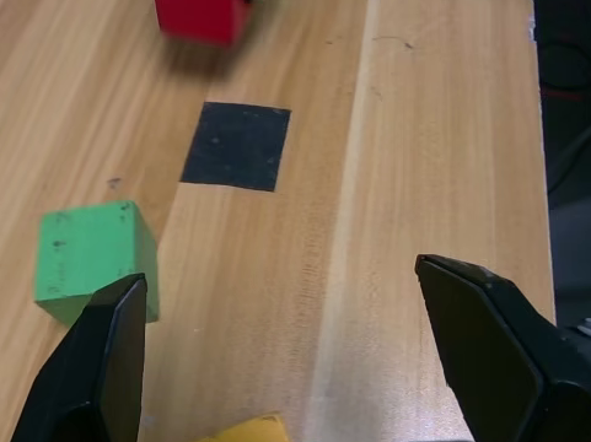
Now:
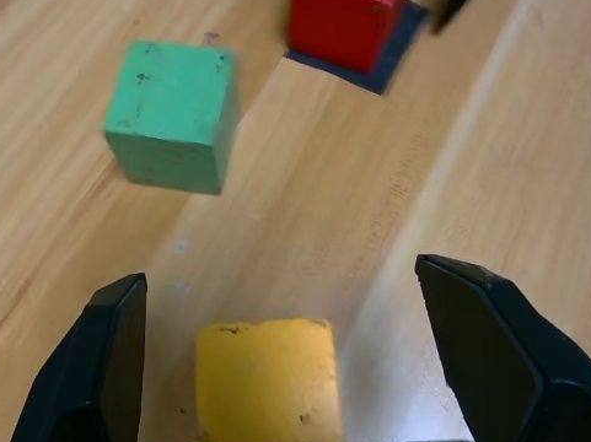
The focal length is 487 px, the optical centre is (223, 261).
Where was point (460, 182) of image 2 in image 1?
[359, 246]
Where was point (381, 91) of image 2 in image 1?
[271, 188]
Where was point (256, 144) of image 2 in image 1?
[177, 264]
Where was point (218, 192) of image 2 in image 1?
[155, 318]
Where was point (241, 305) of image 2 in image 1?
[204, 416]
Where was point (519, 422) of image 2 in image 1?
on the gripper
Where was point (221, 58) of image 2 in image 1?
[123, 209]
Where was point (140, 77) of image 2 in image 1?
[56, 245]
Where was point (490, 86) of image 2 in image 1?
[358, 158]
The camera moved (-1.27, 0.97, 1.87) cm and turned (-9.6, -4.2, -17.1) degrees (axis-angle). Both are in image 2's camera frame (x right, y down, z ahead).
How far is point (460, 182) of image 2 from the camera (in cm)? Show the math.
In image 1: (359, 246)
Lens distortion: small
Corrected for the turn = (359, 246) rotated by (9.6, 4.2, 17.1) degrees = (411, 211)
Disparity in x = 411 - 460 = -49 px
Pixels from centre = 411 - 223 = 188 px
Depth = (focal length * move right - pixels from centre * move ahead) / disparity = (487 * (-1.27) - 188 * 1.87) / (-49) = (-618.49 - 351.56) / (-49) = -970.05 / (-49) = 19.8 cm
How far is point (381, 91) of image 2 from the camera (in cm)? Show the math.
In image 1: (271, 188)
Lens distortion: small
Corrected for the turn = (271, 188) rotated by (9.6, 4.2, 17.1) degrees = (342, 125)
Disparity in x = 342 - 381 = -39 px
Pixels from centre = 342 - 223 = 119 px
Depth = (focal length * move right - pixels from centre * move ahead) / disparity = (487 * (-1.27) - 119 * 1.87) / (-39) = (-618.49 - 222.53) / (-39) = -841.02 / (-39) = 21.6 cm
